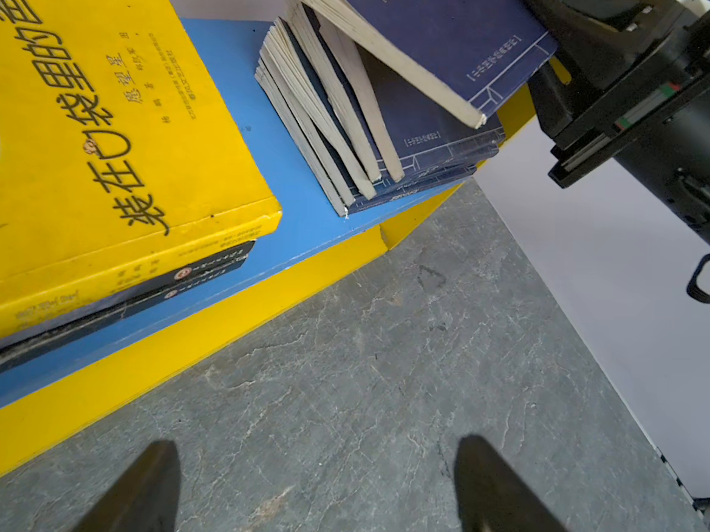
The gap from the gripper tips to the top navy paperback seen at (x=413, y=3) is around 0.207 m.
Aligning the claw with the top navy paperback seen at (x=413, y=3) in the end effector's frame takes 0.057 m right and 0.091 m up.
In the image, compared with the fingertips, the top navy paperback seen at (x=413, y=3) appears higher.
